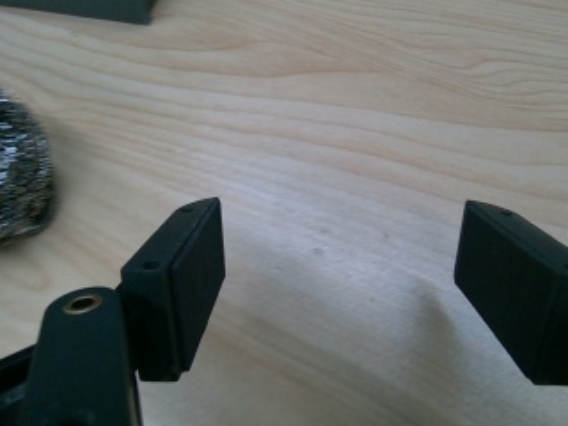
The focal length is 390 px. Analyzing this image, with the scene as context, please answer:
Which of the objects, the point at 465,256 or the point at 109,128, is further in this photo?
the point at 109,128

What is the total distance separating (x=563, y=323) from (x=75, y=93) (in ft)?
0.62

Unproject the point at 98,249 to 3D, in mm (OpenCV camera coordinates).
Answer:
(-62, 12, 132)

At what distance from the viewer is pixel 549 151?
0.14m

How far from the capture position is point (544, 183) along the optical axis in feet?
0.43

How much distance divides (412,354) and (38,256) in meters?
0.12

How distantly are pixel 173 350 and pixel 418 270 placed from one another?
0.08 metres

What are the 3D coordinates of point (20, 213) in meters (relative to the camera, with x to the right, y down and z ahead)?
(-0.083, 0.000, 0.126)

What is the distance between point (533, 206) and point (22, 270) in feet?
0.57

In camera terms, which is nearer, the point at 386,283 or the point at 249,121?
the point at 386,283

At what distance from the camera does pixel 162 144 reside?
0.501 feet

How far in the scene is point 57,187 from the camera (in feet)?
0.48

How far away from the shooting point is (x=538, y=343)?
6.9 cm

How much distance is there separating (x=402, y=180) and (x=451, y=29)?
3.45 inches

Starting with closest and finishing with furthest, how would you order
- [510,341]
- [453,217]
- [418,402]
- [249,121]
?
[510,341] → [418,402] → [453,217] → [249,121]

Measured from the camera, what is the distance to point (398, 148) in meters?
0.14

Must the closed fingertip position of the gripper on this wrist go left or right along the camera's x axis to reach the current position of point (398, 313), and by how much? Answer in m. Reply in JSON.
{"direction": "right", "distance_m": 0.019}

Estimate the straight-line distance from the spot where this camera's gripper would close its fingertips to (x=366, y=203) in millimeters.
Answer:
28

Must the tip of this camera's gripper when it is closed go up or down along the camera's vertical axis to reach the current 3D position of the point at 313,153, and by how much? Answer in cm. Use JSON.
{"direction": "up", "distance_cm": 3.1}

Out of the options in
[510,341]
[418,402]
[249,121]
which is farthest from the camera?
[249,121]

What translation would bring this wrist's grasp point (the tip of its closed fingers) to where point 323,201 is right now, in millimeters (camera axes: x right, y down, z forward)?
(-2, -13, 23)

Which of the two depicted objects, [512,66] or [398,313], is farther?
[512,66]

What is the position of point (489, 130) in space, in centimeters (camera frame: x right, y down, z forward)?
(7.9, -3.2, 14.3)

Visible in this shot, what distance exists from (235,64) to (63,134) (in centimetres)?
7.6

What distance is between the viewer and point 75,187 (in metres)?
0.15

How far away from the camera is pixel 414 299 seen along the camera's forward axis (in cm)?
11.5

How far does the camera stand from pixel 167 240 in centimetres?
7.9
